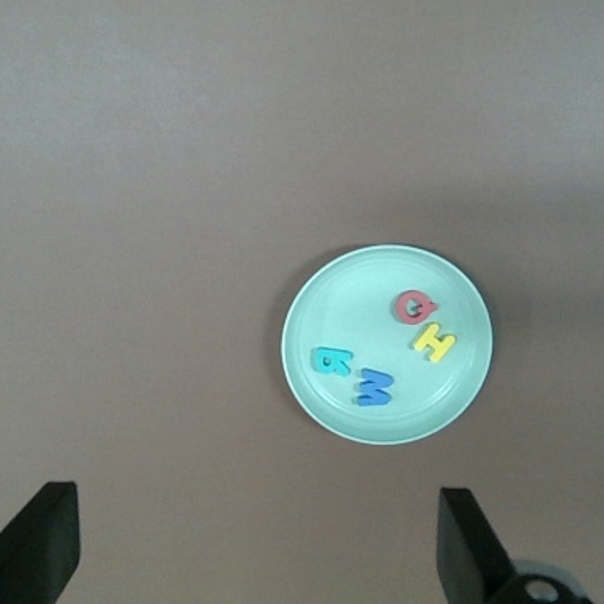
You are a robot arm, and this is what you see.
Input: Within 2 cm, is the end effector aimed at the mint green plate at pixel (327, 328)? True or false?
Output: False.
Input: How far forward is the mint green plate at pixel (327, 328), measured from the fingertips along where the gripper points in cm?
Output: 44 cm.
